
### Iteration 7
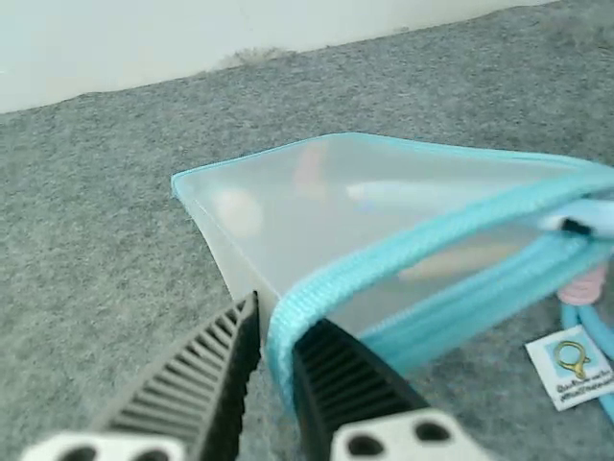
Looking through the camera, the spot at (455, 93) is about 30.6 cm away.
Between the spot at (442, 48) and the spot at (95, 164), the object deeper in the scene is the spot at (442, 48).
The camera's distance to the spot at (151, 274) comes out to 23.6 cm.

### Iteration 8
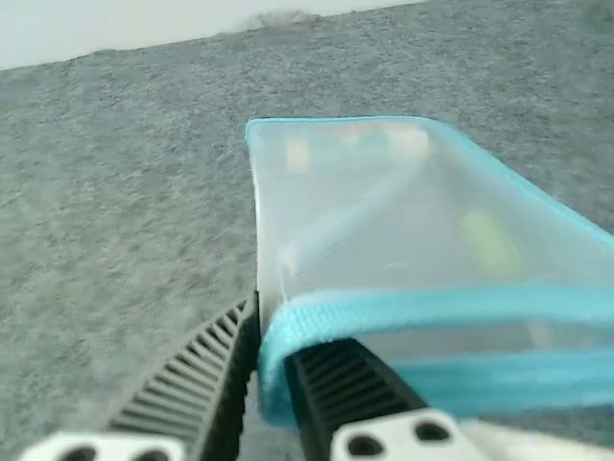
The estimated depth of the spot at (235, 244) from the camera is 22.4 cm.
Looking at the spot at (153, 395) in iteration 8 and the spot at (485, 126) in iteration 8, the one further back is the spot at (485, 126) in iteration 8.
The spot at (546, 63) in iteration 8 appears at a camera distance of 28.4 cm.
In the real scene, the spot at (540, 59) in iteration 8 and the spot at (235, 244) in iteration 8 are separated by 23.6 cm, point to point.
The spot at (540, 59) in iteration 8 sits 28.8 cm from the camera.
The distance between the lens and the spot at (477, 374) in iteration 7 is 18.4 cm.
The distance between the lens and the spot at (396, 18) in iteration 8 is 33.3 cm.
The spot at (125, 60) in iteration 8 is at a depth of 32.8 cm.
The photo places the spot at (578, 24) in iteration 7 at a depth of 33.8 cm.
